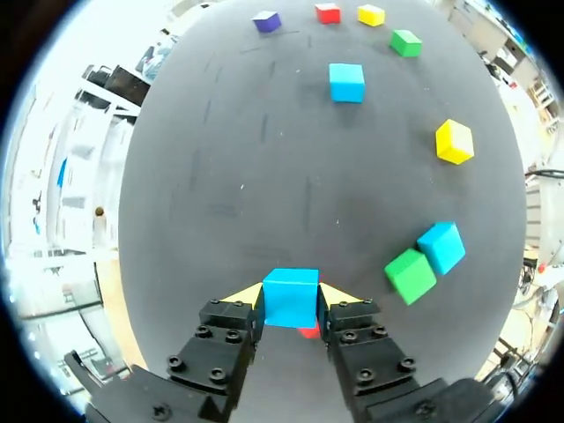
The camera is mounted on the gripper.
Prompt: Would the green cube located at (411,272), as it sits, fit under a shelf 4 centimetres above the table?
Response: Yep

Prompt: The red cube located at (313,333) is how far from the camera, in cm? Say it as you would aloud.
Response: Twelve centimetres

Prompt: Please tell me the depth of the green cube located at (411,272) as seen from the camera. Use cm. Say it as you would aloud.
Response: Eleven centimetres

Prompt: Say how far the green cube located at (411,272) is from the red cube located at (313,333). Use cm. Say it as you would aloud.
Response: Nine centimetres

